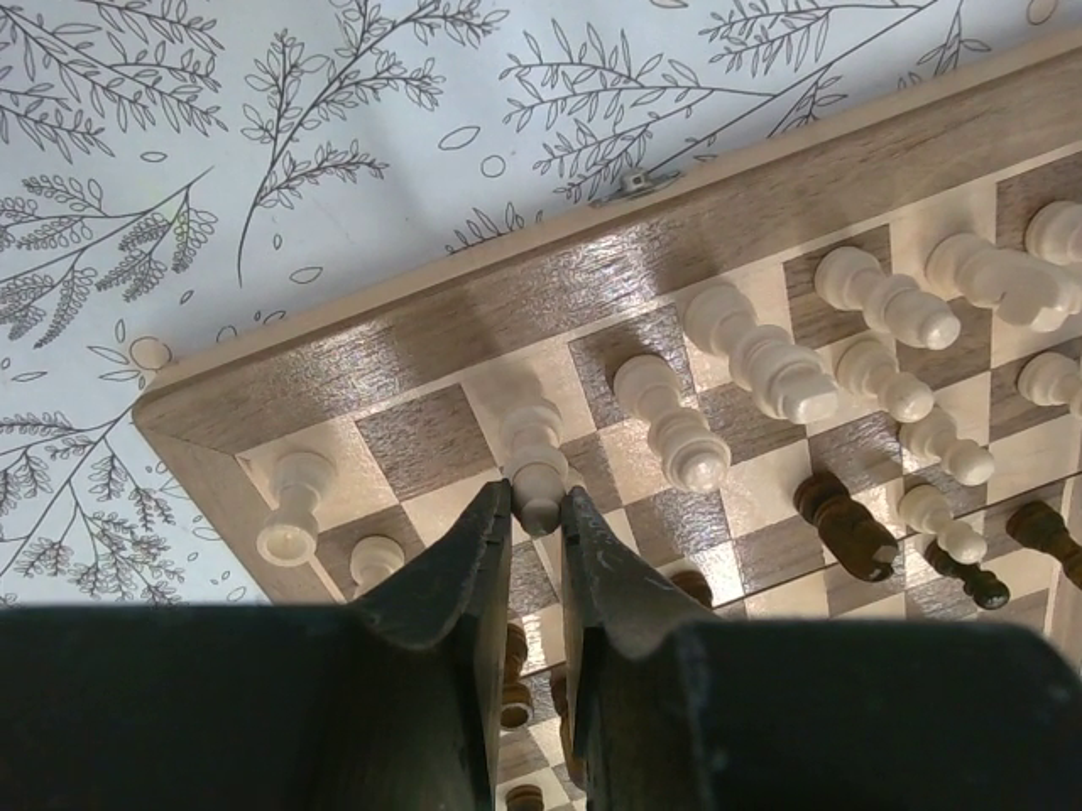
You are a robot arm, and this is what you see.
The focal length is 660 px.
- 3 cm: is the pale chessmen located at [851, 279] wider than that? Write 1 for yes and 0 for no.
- 0
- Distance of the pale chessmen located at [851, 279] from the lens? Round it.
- 17 cm
